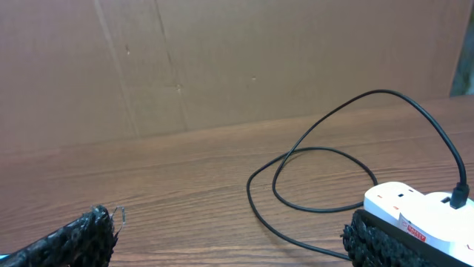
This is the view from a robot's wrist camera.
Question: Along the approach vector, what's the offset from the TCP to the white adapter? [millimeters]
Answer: About 119 mm.

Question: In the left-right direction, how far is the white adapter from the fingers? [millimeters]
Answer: Right 186 mm.

